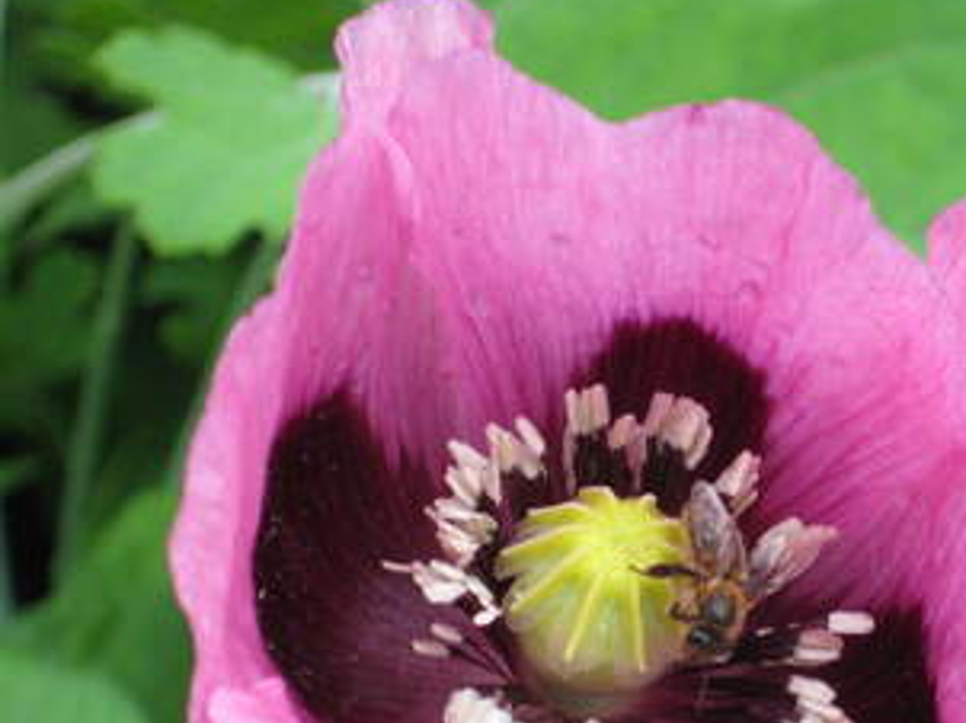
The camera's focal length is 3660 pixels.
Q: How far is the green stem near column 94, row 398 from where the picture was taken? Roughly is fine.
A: 17 inches
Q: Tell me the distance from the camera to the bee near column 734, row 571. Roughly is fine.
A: 12 inches
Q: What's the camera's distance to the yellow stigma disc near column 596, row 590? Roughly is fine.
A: 12 inches
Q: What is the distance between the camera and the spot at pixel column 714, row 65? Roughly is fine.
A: 16 inches
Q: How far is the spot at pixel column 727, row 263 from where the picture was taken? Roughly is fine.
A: 12 inches
